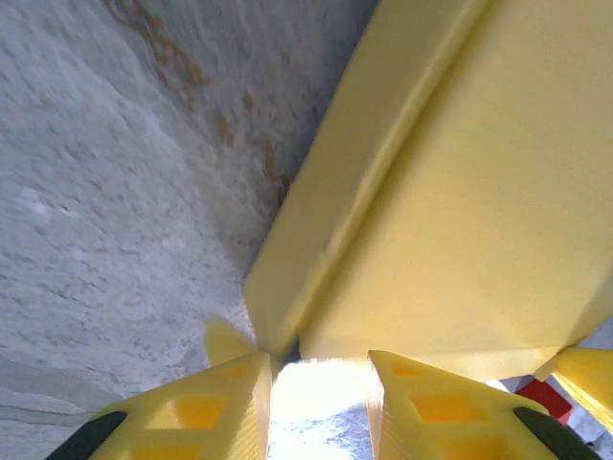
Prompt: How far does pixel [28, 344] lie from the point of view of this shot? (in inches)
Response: approx. 4.2 in

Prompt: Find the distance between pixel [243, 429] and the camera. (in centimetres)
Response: approx. 6.3 cm

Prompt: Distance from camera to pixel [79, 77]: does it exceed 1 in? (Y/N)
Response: Y

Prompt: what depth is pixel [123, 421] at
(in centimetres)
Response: approx. 6.1 cm

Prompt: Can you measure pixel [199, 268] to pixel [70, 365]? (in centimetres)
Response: approx. 5.0 cm

